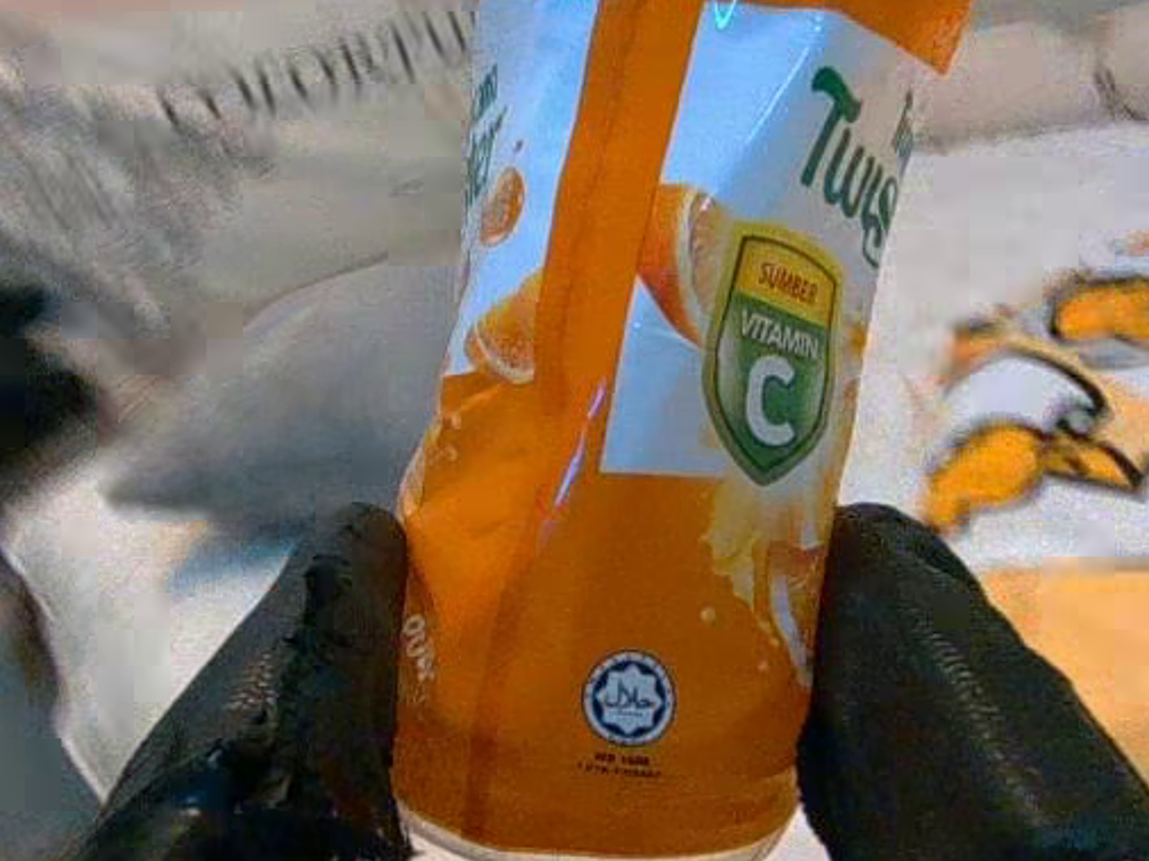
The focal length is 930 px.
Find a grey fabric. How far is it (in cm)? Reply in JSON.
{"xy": [298, 421], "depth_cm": 52.3}
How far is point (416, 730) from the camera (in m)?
0.089
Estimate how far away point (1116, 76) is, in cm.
93.2
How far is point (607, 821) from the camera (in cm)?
8.4
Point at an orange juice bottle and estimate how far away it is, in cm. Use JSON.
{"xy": [693, 126], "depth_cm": 8.1}
